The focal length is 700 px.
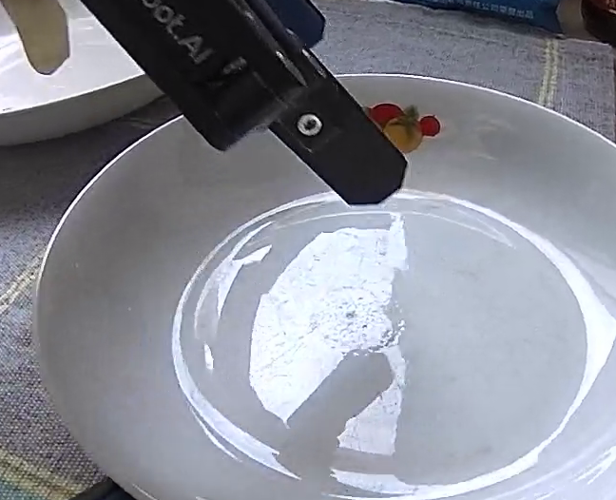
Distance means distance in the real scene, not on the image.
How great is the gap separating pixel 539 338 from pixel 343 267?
0.179ft

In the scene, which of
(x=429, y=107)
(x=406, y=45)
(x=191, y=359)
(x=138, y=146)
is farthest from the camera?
(x=406, y=45)

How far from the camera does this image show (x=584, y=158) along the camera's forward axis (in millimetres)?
184

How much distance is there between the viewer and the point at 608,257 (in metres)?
0.171

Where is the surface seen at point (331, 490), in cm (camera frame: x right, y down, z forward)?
(0.4, 4.9, 14.0)

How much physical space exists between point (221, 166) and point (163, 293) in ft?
0.138

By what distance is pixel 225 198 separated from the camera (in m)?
0.196

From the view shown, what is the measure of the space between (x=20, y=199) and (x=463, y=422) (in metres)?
0.183

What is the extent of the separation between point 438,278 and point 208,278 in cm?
6.0

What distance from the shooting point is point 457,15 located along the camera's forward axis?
1.189ft

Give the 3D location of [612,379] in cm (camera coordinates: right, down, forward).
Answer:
(6.8, 2.9, 14.7)

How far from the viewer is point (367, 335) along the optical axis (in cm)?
17.2

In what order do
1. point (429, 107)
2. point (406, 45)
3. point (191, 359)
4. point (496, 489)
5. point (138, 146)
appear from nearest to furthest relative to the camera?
point (496, 489) → point (191, 359) → point (138, 146) → point (429, 107) → point (406, 45)

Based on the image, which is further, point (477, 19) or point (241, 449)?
point (477, 19)

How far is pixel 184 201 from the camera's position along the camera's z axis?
189 mm

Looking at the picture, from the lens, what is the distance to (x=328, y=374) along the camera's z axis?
0.539 ft

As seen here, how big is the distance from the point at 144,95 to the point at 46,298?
13.7 centimetres

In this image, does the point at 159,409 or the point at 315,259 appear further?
the point at 315,259

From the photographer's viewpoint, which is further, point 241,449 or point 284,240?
point 284,240

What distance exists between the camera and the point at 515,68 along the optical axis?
31.8 cm

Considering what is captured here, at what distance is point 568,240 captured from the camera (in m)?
0.182

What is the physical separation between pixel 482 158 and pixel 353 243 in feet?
0.154

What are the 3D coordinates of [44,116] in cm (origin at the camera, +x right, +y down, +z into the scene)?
(-9.7, -4.9, 24.4)
